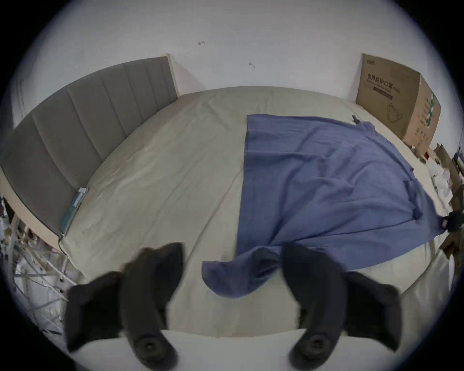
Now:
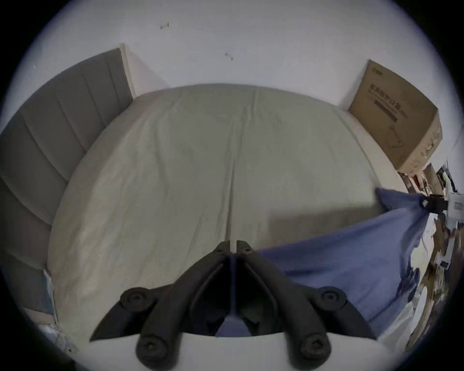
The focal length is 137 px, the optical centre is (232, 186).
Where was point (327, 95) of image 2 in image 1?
[333, 90]
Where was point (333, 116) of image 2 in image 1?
[337, 102]
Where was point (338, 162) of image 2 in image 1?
[336, 119]
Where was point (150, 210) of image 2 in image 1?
[211, 128]
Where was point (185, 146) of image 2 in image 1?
[231, 108]
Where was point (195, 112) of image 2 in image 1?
[233, 98]
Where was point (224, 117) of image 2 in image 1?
[254, 99]
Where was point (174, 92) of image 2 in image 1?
[212, 91]
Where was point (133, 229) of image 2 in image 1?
[198, 136]
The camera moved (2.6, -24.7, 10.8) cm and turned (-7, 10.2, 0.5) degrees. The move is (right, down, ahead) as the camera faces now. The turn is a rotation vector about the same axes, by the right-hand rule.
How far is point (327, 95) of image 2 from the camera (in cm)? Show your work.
Match in image 1: (333, 90)
Lens distortion: too large to triangulate
Estimated depth ≈ 64.1 cm
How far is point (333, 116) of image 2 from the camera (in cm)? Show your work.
Match in image 1: (337, 102)
Lens distortion: too large to triangulate
Estimated depth ≈ 51.9 cm
